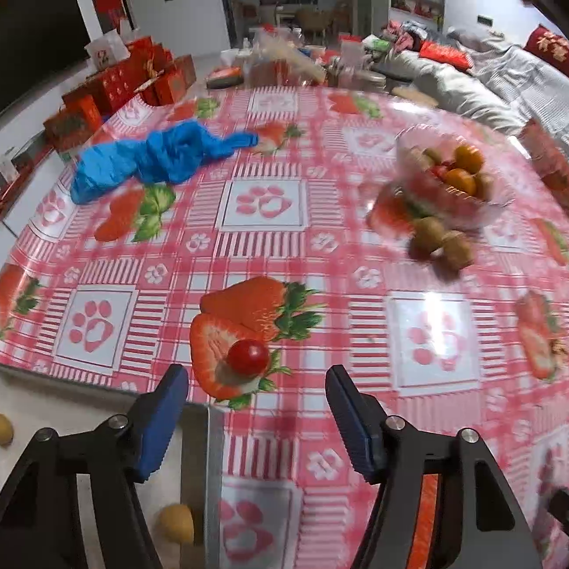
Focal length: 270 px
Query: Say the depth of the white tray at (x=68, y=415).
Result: The estimated depth of the white tray at (x=68, y=415) from the camera is 14.5 cm.
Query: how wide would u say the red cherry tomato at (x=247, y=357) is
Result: The real-world width of the red cherry tomato at (x=247, y=357) is close to 2.3 cm.
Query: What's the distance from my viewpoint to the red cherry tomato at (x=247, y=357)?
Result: Seen from the camera, the red cherry tomato at (x=247, y=357) lies at a depth of 14.5 cm.
